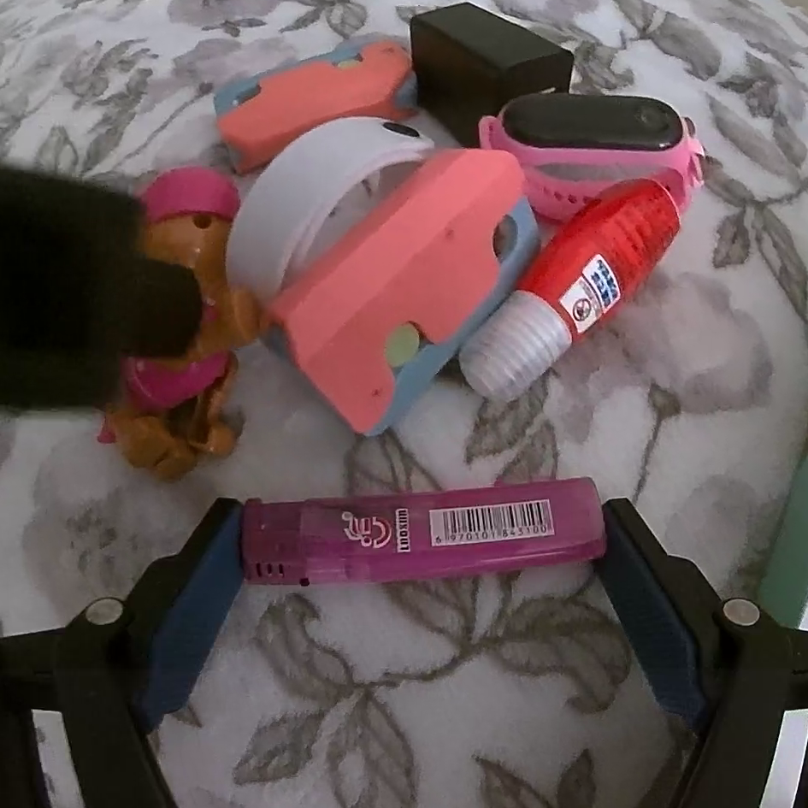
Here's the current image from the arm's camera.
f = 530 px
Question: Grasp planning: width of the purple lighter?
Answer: approximately 18 mm

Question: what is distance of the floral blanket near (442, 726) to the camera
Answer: approximately 96 mm

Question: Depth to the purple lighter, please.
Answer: approximately 104 mm

